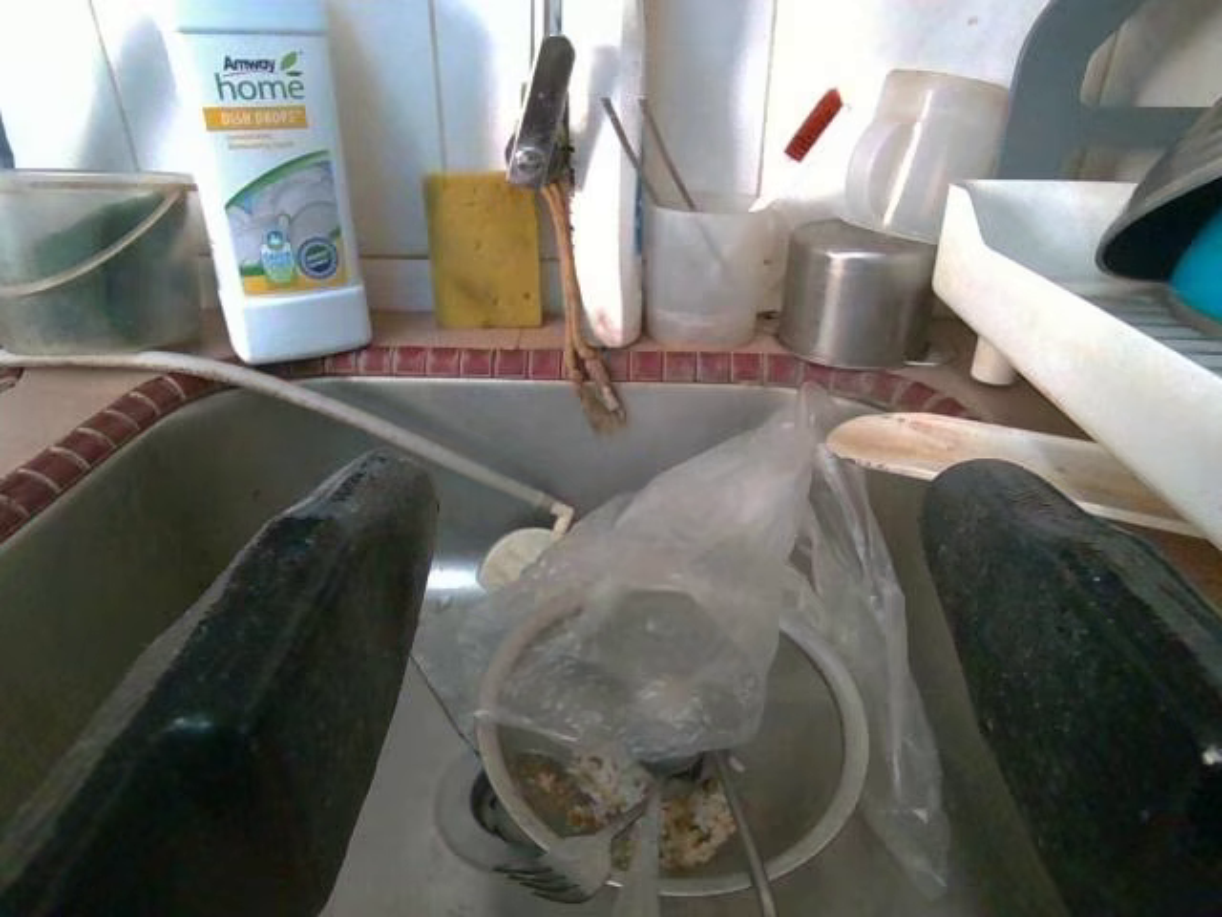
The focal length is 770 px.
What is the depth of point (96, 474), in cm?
33.6
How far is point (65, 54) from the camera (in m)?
0.433
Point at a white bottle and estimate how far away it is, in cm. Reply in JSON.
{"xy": [252, 65], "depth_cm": 35.3}
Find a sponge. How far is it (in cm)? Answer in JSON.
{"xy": [482, 218], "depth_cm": 44.2}
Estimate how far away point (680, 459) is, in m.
0.451
